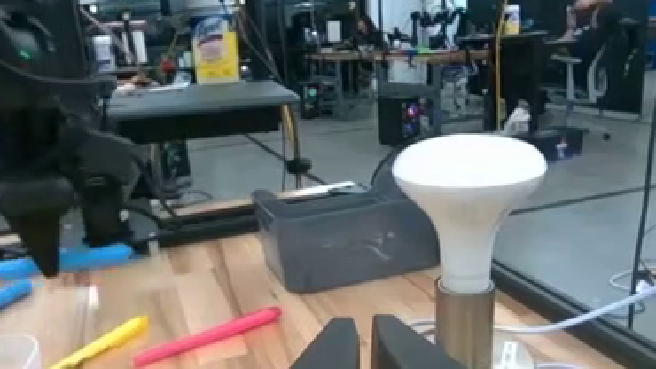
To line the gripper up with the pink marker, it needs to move 5.9 centimeters to the left.
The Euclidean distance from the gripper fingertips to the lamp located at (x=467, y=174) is 24.7 centimeters.
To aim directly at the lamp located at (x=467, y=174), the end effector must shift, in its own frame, down.
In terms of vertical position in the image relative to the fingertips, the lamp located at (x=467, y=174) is further up.
